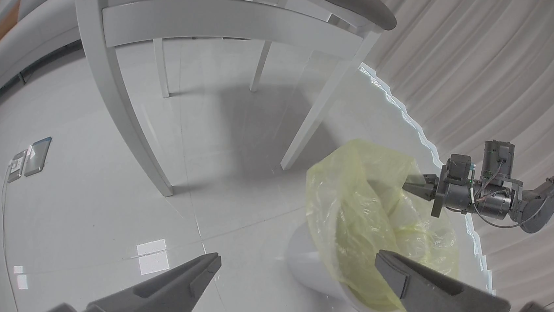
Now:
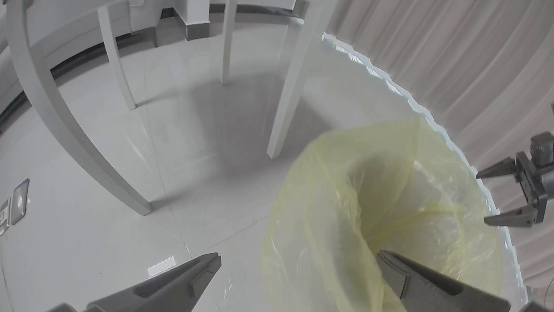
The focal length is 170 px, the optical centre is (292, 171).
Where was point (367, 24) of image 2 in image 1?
[394, 53]
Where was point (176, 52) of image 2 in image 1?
[211, 49]
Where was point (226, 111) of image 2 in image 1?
[250, 118]
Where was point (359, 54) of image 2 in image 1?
[381, 81]
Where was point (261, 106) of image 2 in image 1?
[282, 119]
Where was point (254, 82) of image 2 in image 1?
[279, 95]
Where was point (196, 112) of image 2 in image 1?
[224, 113]
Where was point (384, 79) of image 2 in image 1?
[400, 109]
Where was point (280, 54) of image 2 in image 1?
[307, 69]
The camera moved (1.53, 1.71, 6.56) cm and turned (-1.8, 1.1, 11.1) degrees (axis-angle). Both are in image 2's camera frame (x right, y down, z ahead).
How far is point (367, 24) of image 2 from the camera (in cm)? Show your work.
Same point in image 1: (394, 53)
Lens distortion: too large to triangulate
Depth ≈ 101.3 cm
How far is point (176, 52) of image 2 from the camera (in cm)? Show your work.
Same point in image 1: (211, 49)
Lens distortion: too large to triangulate
Depth ≈ 61.5 cm
